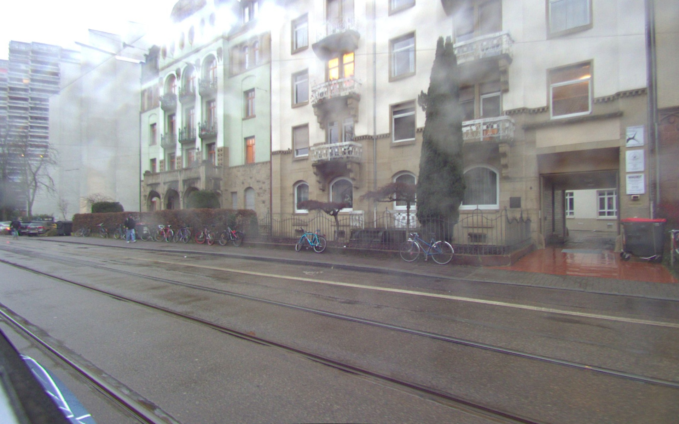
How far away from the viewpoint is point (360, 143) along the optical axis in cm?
1971

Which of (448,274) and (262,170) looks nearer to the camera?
(448,274)

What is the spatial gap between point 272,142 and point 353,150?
7408 mm

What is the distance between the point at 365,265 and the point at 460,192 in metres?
3.91

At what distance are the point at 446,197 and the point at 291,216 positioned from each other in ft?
44.4

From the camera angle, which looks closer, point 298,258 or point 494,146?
point 298,258

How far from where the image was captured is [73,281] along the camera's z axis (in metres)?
8.64

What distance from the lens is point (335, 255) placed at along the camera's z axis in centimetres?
1333

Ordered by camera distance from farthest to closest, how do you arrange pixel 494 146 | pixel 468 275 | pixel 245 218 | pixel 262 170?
1. pixel 262 170
2. pixel 245 218
3. pixel 494 146
4. pixel 468 275

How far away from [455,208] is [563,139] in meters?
6.25

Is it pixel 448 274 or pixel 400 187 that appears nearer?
pixel 448 274

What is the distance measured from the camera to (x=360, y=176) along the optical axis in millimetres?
19703

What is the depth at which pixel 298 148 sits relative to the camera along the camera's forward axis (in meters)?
23.5

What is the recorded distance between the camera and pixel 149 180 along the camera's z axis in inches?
1230

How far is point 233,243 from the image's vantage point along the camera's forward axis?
56.7ft

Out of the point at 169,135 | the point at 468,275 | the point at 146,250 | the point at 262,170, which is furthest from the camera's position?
the point at 169,135

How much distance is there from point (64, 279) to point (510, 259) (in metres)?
12.0

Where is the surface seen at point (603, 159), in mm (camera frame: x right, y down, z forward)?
(10624, -1956, 13941)

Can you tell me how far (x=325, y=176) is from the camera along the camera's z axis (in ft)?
69.7

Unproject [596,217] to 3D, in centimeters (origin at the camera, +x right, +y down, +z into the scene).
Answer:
(2420, 58, 3253)

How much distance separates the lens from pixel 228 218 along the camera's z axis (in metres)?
19.8

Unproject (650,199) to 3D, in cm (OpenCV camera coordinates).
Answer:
(1116, -40, 1245)

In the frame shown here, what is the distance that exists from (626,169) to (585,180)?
6400mm
